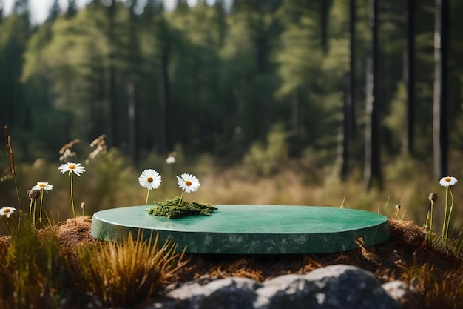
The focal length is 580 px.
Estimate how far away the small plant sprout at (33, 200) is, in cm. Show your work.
Edge pixels: (39, 190), (32, 222)
Physical size ≈ 28.7 cm
Apparent size = √((39 - 32)² + (222 - 190)²) = 33 px
Depth = focal length · physical size / apparent size = 580 · 28.7 / 33 = 504.4 cm
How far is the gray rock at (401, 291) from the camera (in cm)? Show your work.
Edge pixels: (381, 285), (416, 298)
Physical size ≈ 26.7 cm
Apparent size = √((416 - 381)² + (298 - 285)²) = 37 px
Depth = focal length · physical size / apparent size = 580 · 26.7 / 37 = 418.5 cm
